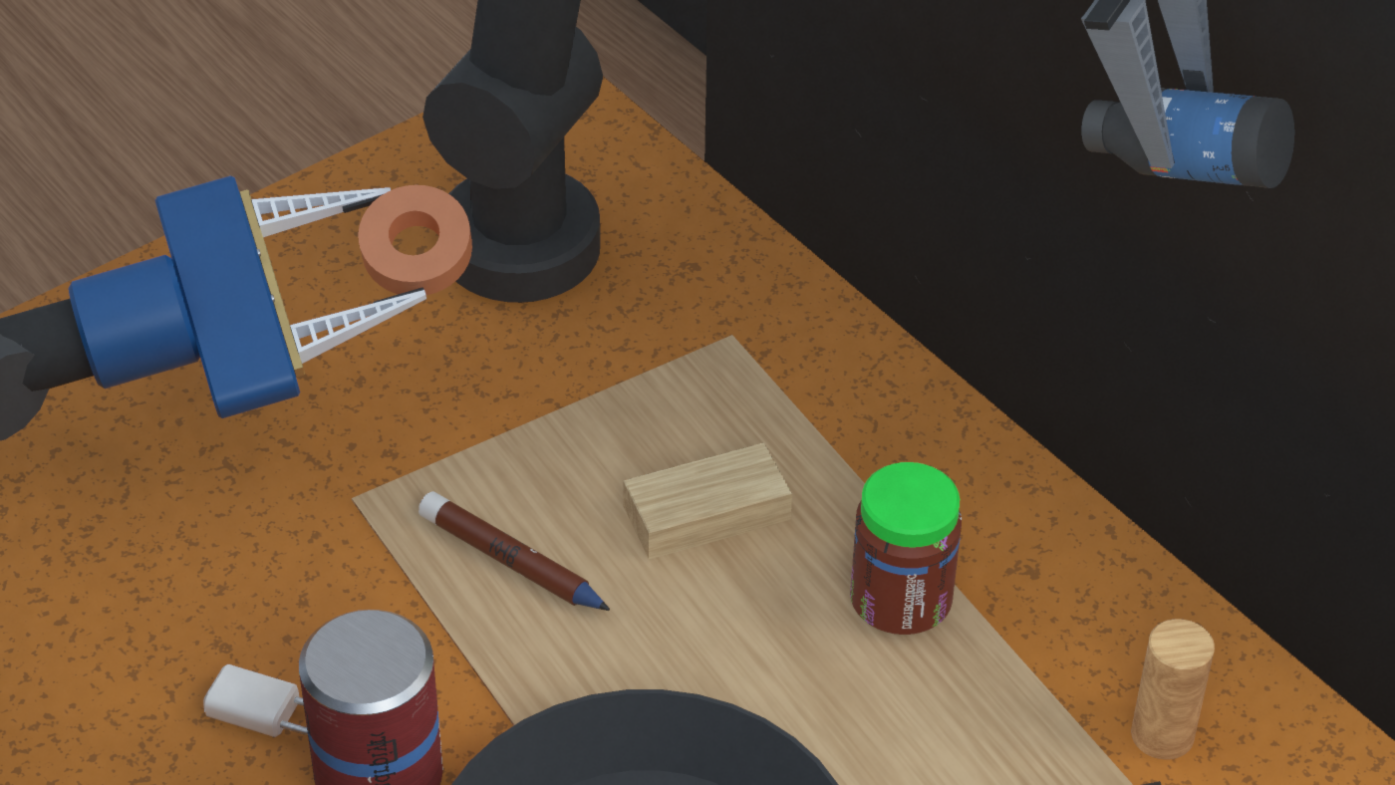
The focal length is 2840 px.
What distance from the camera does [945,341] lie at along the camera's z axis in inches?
84.76

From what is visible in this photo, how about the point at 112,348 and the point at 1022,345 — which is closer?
the point at 112,348

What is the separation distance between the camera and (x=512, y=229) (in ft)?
6.229

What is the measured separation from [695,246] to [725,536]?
27.1cm

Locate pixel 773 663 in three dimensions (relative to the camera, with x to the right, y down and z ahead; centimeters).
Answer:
(4.6, 16.2, 170.1)

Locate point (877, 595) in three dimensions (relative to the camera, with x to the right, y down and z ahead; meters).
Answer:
(0.107, 0.121, 1.693)

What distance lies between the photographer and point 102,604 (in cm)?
173.1

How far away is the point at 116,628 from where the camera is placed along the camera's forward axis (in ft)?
5.637

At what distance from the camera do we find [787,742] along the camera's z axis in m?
1.607

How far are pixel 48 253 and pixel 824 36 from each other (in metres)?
1.181

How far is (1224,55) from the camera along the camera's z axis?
1.744 meters

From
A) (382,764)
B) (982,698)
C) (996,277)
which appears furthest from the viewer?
(996,277)

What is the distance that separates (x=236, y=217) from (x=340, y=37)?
150.0 centimetres

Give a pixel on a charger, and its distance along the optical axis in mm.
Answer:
(253, 701), 1658 mm

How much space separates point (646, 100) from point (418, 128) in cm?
114.0

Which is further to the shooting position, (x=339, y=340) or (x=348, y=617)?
(x=339, y=340)

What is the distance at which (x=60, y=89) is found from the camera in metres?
3.169

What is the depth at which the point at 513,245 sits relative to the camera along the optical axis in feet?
6.260
